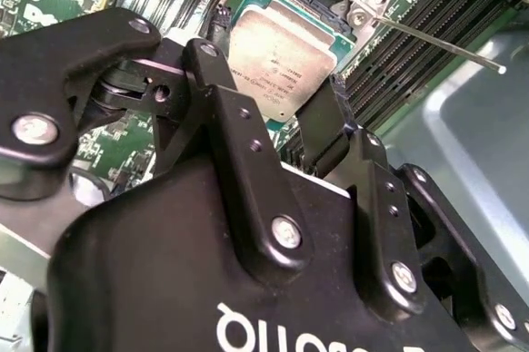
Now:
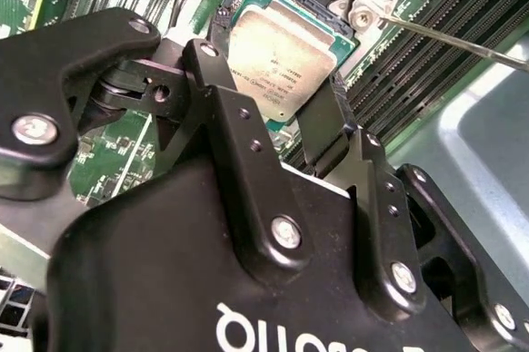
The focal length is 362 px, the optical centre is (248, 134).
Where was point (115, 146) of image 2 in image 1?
[146, 125]
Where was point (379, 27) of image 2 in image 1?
[372, 26]
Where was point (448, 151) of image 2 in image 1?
[431, 131]
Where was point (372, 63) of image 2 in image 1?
[367, 55]
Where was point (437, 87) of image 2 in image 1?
[422, 76]
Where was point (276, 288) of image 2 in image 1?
on the gripper
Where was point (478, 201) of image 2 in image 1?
[452, 171]
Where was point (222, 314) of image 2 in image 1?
on the gripper
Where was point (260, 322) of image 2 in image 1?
on the gripper
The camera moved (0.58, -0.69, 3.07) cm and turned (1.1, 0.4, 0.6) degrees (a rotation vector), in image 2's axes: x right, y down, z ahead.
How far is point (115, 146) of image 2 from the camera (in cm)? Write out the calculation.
Match in image 1: (146, 125)
Lens distortion: small
With the camera's turn undone = (146, 125) rotated by (-1.1, -0.4, -0.6) degrees = (143, 133)
Shift in x = 143 - 115 = 28 px
Pixels from centre = 143 - 248 = -105 px
Depth = (focal length · move right - pixels from centre · move ahead) / shift = (362 · 0.58 - (-105) · 3.07) / 28 = (209.96 - (-322.35)) / 28 = 532.31 / 28 = 19.0 cm
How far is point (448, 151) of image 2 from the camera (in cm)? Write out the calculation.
Match in image 1: (431, 131)
Lens distortion: small
With the camera's turn undone = (431, 131) rotated by (-1.1, -0.4, -0.6) degrees = (428, 136)
Shift in x = 428 - 448 = -20 px
Pixels from centre = 428 - 248 = 180 px
Depth = (focal length · move right - pixels from centre · move ahead) / shift = (362 · 0.58 - 180 · 3.07) / (-20) = (209.96 - 552.6) / (-20) = -342.64 / (-20) = 17.1 cm
